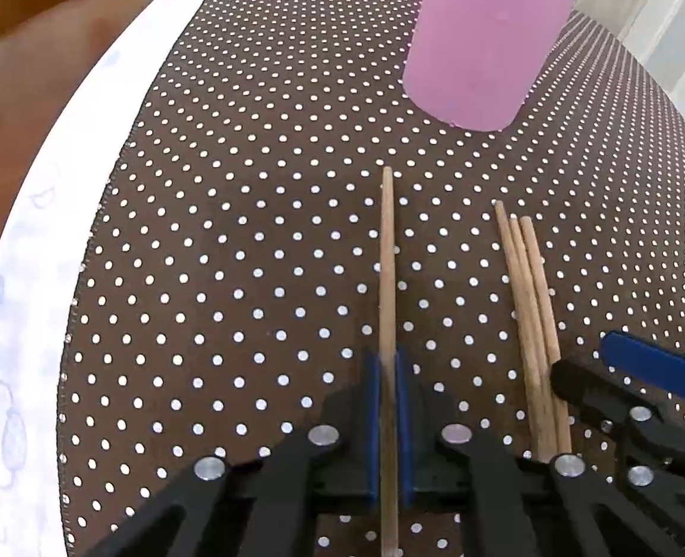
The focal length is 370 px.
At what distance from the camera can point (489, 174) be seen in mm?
179

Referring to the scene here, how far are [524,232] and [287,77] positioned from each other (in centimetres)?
16.7

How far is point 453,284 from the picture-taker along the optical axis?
150 millimetres

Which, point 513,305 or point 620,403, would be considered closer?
point 620,403

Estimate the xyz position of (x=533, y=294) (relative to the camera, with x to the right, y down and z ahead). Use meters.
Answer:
(0.083, 0.007, 0.144)

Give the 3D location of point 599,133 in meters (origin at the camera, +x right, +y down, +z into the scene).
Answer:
(0.195, -0.113, 0.215)

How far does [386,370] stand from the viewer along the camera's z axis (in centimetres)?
12.7

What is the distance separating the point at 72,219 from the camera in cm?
15.0

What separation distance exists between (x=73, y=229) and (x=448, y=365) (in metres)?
0.19

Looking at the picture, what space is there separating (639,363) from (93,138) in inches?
12.20

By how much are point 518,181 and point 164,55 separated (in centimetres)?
26.0

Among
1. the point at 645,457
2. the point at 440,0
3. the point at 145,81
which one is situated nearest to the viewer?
the point at 645,457

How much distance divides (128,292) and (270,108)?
4.88 inches

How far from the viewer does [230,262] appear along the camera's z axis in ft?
0.48

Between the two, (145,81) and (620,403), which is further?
(145,81)

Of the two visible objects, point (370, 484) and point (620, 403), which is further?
point (620, 403)

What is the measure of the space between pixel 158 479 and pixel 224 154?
149 mm

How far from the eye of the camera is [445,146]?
0.608 feet

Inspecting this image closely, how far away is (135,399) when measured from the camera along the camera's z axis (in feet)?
0.39

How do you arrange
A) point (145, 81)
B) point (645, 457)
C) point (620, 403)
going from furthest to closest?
point (145, 81), point (620, 403), point (645, 457)

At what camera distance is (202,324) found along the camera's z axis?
0.443 ft

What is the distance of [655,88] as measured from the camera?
11.61 inches

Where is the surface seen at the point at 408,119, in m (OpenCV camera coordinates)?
(0.036, -0.091, 0.192)
